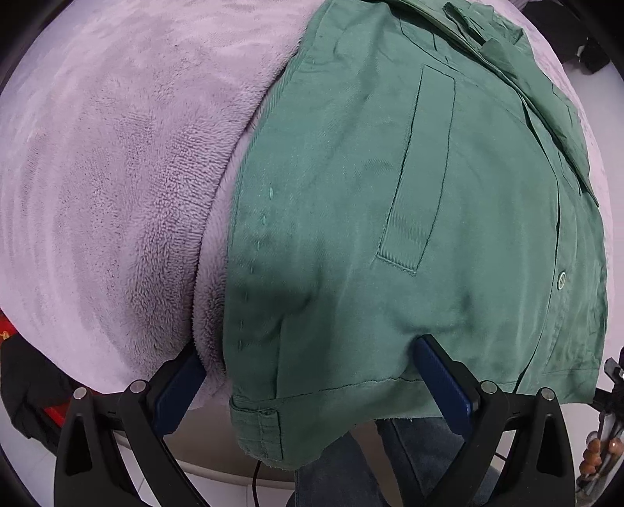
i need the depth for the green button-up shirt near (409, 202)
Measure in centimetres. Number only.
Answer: 9.8
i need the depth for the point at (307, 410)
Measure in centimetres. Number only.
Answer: 10.0
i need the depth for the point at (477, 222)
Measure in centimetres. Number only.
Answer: 10.7
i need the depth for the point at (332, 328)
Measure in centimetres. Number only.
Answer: 10.0
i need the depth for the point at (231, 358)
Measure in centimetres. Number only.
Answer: 8.8
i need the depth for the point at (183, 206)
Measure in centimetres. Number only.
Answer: 7.9
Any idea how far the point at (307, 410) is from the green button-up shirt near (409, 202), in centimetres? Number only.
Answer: 10.7
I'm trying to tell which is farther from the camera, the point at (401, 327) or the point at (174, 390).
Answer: point at (401, 327)
